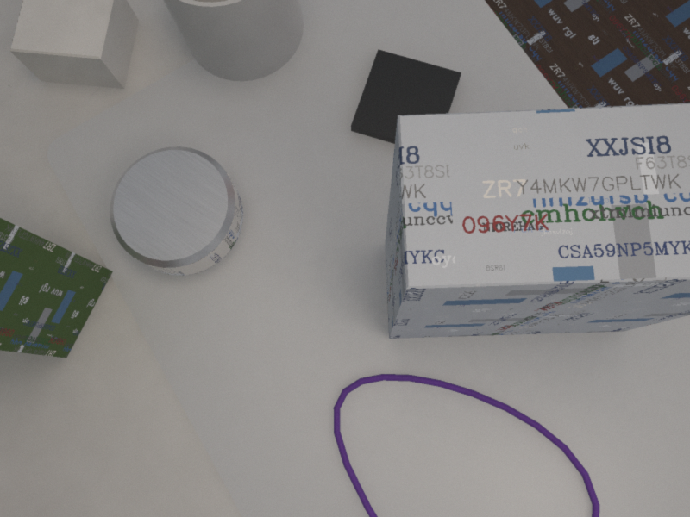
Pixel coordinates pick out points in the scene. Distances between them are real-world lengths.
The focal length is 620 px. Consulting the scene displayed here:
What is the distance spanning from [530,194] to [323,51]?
0.29 m

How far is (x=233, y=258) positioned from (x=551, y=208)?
10.35 inches

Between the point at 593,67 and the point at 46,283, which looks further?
the point at 593,67

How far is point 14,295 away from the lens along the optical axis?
33.9 cm

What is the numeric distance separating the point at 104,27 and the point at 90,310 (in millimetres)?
198

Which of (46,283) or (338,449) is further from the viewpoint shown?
(338,449)

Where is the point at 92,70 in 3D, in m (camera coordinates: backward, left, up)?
(-0.444, 0.182, 0.136)

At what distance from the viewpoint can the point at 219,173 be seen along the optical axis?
16.22 inches

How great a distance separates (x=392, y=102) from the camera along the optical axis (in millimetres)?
446

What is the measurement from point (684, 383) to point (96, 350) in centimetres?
39.7

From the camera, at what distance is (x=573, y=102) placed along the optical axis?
128.1 centimetres

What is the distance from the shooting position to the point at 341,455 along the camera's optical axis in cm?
40.0

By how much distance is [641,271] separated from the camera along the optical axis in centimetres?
21.7

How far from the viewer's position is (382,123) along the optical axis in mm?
443

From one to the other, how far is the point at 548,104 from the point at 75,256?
0.34 m

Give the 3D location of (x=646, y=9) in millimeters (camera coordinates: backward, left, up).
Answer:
(-1321, -646, 535)

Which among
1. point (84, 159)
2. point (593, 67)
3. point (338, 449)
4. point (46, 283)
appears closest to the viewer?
point (46, 283)

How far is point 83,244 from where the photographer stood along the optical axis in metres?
0.44

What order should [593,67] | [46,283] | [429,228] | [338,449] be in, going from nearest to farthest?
[429,228], [46,283], [338,449], [593,67]

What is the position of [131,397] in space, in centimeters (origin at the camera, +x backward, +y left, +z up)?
(-41.9, 14.5, -9.5)

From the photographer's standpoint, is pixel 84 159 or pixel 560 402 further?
pixel 84 159

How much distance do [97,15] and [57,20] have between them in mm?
29

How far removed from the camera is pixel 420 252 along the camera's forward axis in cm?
22.1
